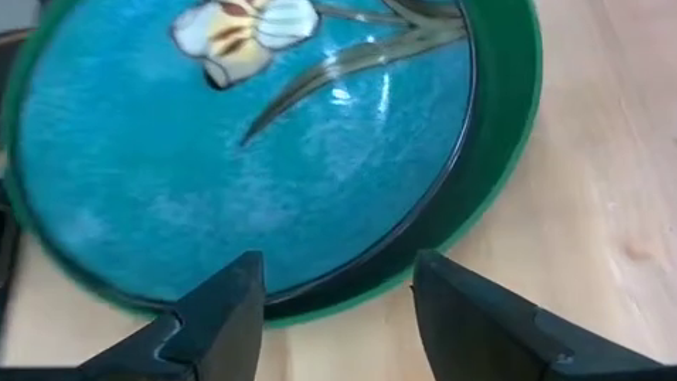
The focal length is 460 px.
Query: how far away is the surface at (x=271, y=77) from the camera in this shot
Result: about 0.219 m
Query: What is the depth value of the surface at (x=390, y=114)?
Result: about 0.199 m
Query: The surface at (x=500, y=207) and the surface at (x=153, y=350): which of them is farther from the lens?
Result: the surface at (x=500, y=207)
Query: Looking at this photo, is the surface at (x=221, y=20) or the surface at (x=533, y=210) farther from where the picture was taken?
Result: the surface at (x=221, y=20)
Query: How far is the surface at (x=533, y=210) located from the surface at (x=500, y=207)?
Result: about 0.013 m
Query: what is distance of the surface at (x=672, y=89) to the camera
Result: about 0.219 m
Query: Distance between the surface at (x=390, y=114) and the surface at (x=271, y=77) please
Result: about 0.061 m
